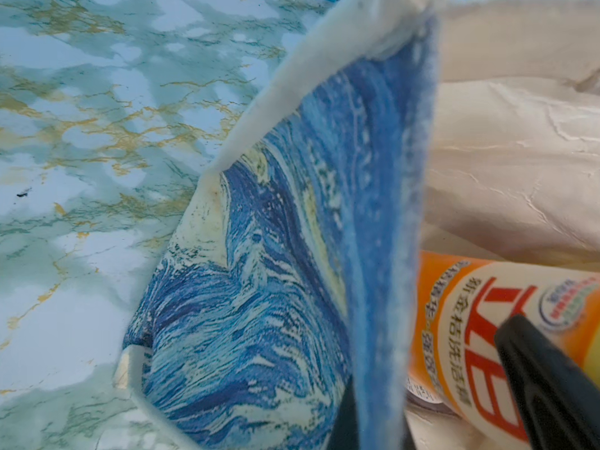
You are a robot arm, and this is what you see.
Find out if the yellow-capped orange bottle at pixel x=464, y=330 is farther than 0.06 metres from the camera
yep
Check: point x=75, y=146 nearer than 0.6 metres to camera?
yep
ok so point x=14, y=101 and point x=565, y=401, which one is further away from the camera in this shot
Point x=14, y=101 sits farther back.
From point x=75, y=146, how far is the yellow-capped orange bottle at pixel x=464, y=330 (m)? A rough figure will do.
Roughly 0.28 metres.
